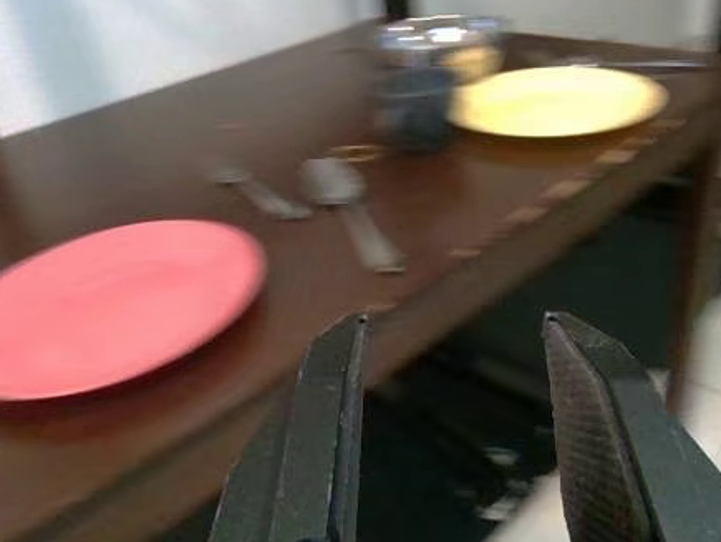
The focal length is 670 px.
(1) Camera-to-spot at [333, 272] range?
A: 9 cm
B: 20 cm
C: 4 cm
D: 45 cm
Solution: D: 45 cm
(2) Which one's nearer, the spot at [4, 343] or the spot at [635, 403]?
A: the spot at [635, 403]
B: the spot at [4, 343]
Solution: A: the spot at [635, 403]
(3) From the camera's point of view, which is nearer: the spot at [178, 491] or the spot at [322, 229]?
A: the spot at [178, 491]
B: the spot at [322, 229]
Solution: A: the spot at [178, 491]
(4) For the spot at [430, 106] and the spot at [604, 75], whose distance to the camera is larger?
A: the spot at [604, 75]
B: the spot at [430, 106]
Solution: A: the spot at [604, 75]
